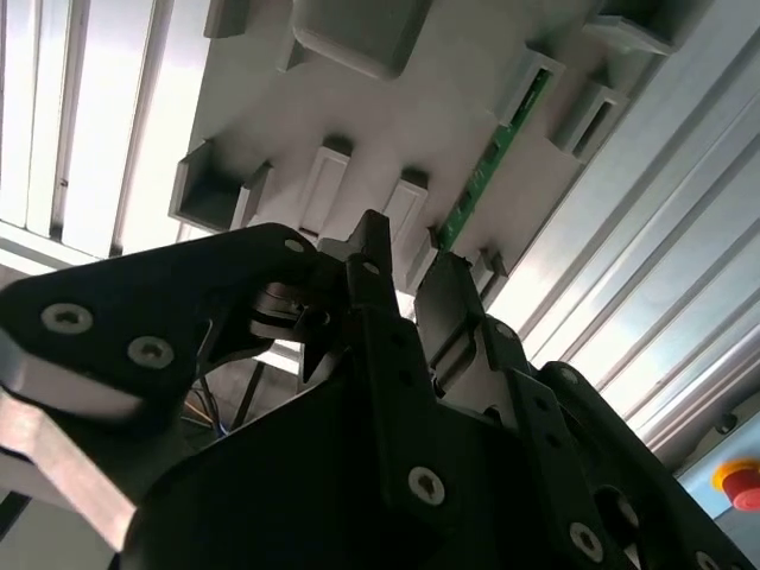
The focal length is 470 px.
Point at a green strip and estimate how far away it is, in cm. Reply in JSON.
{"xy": [505, 133], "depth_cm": 24.1}
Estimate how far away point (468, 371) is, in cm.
11.8
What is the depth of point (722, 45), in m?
0.233
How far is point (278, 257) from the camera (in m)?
0.106
